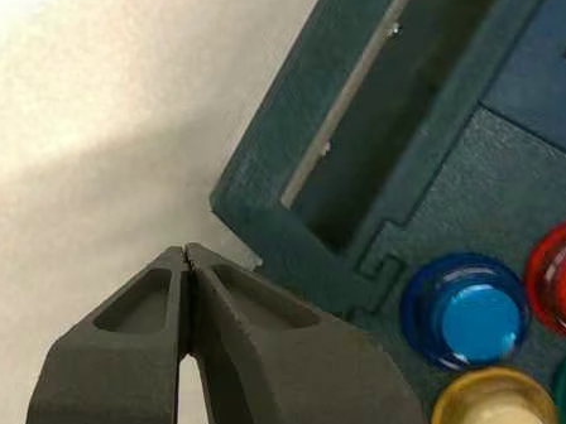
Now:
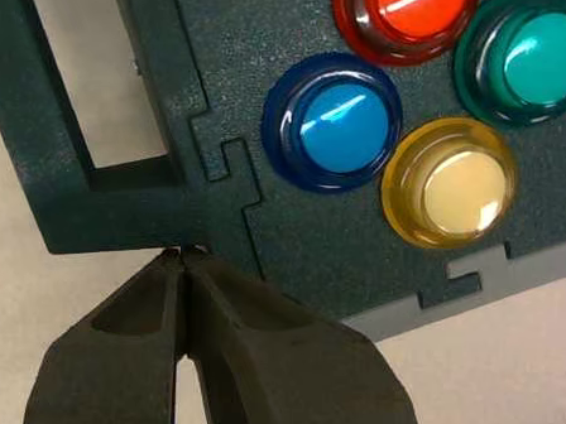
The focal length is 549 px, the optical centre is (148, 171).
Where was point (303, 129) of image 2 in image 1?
moved
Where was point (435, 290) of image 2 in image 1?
out of view
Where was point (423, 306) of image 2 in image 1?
out of view
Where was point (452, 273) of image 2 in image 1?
out of view
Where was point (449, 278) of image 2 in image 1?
out of view
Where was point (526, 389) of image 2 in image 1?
out of view
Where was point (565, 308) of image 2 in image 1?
out of view
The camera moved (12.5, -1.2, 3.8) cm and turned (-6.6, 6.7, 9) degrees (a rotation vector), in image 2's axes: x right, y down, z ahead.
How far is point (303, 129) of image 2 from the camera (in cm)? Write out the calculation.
Match in image 1: it moved, so can't triangulate
Depth by eye ≈ 11.5 cm
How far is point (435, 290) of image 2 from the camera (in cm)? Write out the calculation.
Match in image 1: out of view, so can't triangulate
Depth by eye ≈ 13.2 cm
